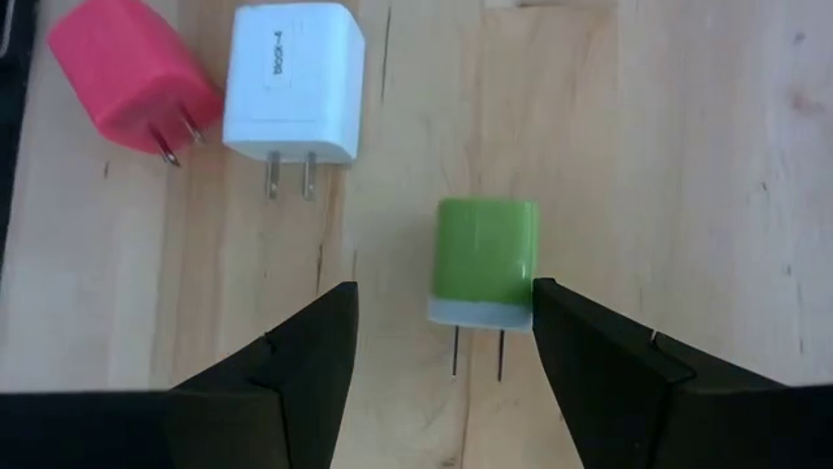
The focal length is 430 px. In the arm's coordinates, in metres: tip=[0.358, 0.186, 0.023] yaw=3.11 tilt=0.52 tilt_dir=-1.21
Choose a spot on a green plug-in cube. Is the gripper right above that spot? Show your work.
Green plug-in cube: pixel (487, 228)
Spot straight below the gripper: (460, 300)
Error right in the picture ≈ 0.008 m
Error up in the picture ≈ 0.020 m
Picture right, in the arm's axes = (cos(yaw), sin(yaw)) = (cos(3.11), sin(3.11)) = (-1.000, 0.032)
Picture up, in the arm's axes = (-sin(yaw), cos(yaw)) = (-0.032, -1.000)
Move = error right × picture right + error up × picture up = 0.008 × (-1.000, 0.032) + 0.020 × (-0.032, -1.000) = (-0.009, -0.020) m
Goal = tip + move = (0.358, 0.186) + (-0.009, -0.020) = (0.349, 0.166) m
Distance to move = √((-0.009)² + (-0.020)²) = 0.022 m
Lined up (within 0.02 m)? 0.022 ≥ 0.02, so no
